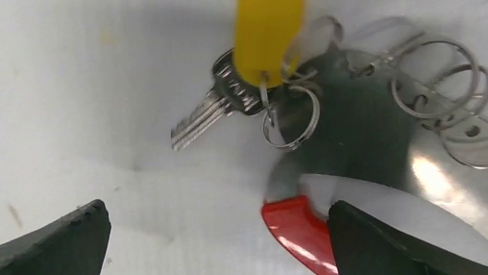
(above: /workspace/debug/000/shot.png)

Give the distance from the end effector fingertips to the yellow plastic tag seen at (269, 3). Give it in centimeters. 7.7
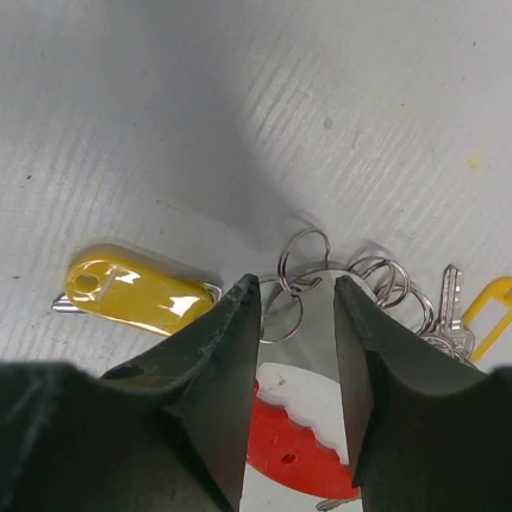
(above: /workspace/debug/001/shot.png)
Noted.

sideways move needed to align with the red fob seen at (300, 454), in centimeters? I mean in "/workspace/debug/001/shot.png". 0.1 right
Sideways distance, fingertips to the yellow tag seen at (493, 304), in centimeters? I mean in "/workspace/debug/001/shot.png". 8.8 right
